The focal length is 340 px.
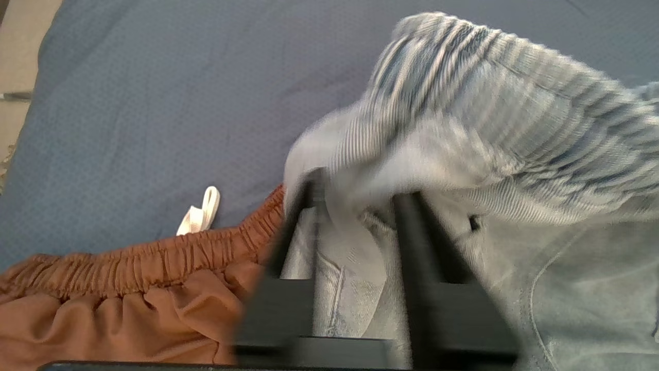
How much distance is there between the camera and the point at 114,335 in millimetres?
268

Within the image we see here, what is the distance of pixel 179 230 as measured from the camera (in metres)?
0.32

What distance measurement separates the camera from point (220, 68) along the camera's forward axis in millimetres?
455

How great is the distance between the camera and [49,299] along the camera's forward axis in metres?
0.27

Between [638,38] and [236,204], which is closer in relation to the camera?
[236,204]

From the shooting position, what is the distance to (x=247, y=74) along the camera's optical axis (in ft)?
1.48

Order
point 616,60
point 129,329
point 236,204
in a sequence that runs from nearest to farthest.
point 129,329 → point 236,204 → point 616,60

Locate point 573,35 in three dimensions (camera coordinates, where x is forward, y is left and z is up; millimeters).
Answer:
(544, -397, 255)

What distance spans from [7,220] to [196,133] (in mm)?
215

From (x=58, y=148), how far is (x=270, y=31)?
31.4 centimetres

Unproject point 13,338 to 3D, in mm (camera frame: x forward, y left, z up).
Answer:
(267, 255, -119)

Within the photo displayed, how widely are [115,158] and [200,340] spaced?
0.23 meters

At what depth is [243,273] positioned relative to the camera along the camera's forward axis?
11.82 inches

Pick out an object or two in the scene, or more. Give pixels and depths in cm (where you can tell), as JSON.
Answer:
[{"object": "denim", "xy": [463, 102]}, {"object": "white drawstring", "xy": [201, 214], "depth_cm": 33.1}]

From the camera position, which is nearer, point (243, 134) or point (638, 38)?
point (243, 134)

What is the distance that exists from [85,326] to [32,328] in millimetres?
41

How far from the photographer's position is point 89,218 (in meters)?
0.35

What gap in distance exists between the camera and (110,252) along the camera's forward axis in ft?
0.98
